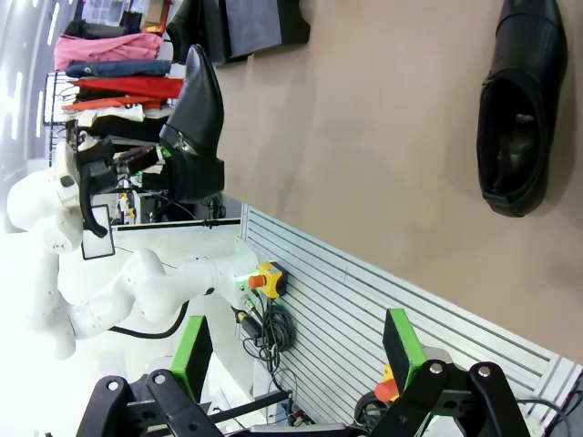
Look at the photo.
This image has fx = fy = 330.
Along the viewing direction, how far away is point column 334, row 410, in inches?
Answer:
About 31.5 inches from the camera.
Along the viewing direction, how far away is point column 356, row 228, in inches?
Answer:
About 20.3 inches from the camera.
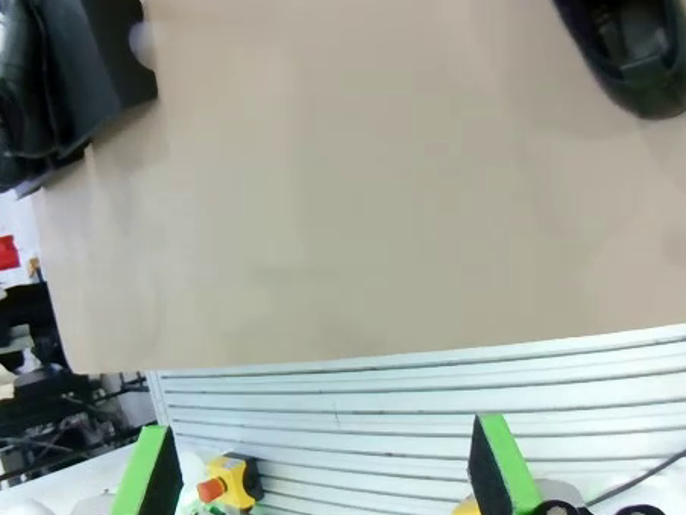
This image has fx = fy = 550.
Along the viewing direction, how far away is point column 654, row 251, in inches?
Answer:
About 13.6 inches from the camera.
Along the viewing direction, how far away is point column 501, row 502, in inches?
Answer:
About 4.3 inches from the camera.
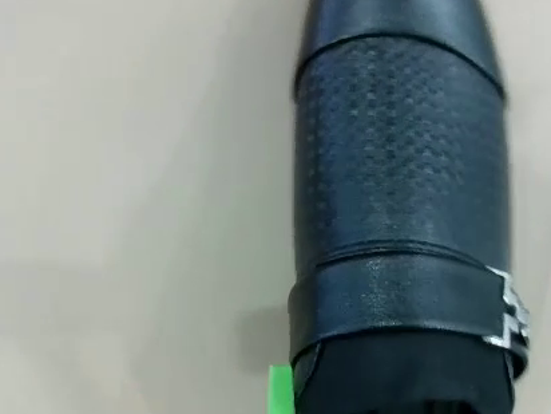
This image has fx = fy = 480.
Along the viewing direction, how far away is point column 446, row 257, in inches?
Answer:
About 5.1 inches from the camera.
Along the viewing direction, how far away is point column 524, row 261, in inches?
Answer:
About 8.1 inches from the camera.
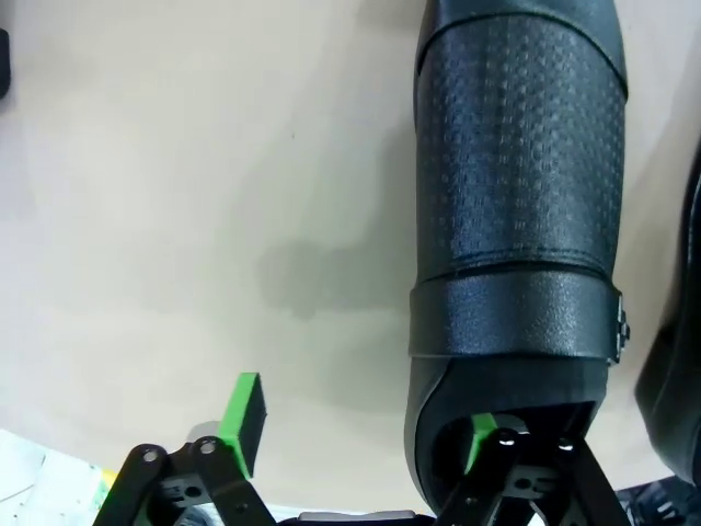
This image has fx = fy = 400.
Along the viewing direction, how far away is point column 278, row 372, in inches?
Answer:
About 8.9 inches from the camera.
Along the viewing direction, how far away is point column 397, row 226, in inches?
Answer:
About 6.9 inches from the camera.
